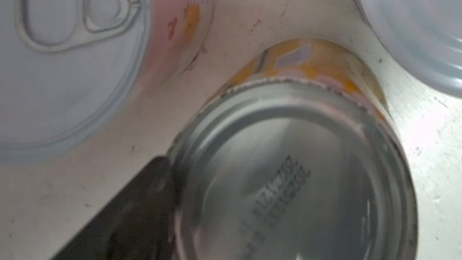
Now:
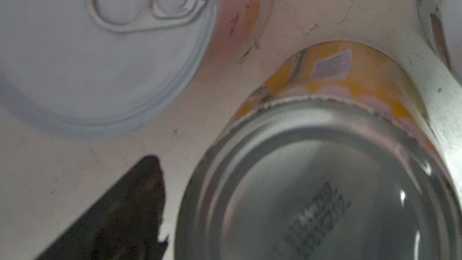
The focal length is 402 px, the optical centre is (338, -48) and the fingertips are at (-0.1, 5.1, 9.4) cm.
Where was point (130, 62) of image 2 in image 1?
[69, 79]
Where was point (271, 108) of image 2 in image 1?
[234, 93]
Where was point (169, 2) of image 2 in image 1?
[101, 15]
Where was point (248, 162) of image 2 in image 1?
[215, 145]
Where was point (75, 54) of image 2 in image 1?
[12, 81]
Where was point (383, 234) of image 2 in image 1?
[341, 196]
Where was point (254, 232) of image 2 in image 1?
[225, 213]
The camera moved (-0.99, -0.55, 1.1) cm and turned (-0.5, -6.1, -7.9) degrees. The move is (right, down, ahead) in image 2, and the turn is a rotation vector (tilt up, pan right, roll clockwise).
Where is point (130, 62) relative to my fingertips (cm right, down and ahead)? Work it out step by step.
Match in image 1: (69, 79)
Lens distortion: small
With the camera's turn undone = (69, 79) rotated by (0.5, 6.1, 7.9) degrees = (114, 34)
Shift in y = 34 - 62 = -28 px
Pixels from centre = 34 - (-48) = 82 px
Depth = (focal length * move down - pixels from centre * move ahead) / shift = (402 * (-0.55) - 82 * 1.1) / (-28) = (-221.1 - 90.2) / (-28) = -311.3 / (-28) = 11.1 cm
Right of the camera = (x - centre x) * depth / focal length = (130 - 338) * 11.1 / 402 = -5.7 cm
Down from the camera = (y - centre y) * depth / focal length = (62 - (-48)) * 11.1 / 402 = 3.0 cm
From the fingertips = (right, down, depth) - fingertips = (-5.7, 3.0, 11.1) - (-0.1, 5.1, 9.4) = (-5.6, -2.1, 1.7) cm
Between the fingers? no
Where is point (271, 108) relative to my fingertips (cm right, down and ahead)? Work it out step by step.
Match in image 1: (234, 93)
Lens distortion: small
With the camera's turn undone = (234, 93) rotated by (0.5, 6.1, 7.9) degrees = (261, 73)
Shift in y = 73 - 108 = -35 px
Pixels from centre = 73 - (-48) = 121 px
Depth = (focal length * move down - pixels from centre * move ahead) / shift = (402 * (-0.55) - 121 * 1.1) / (-35) = (-221.1 - 133.1) / (-35) = -354.2 / (-35) = 10.1 cm
Right of the camera ≈ -1.7 cm
Down from the camera ≈ 3.7 cm
From the fingertips = (right, down, depth) - fingertips = (-1.7, 3.7, 10.1) - (-0.1, 5.1, 9.4) = (-1.6, -1.4, 0.7) cm
Between the fingers? maybe
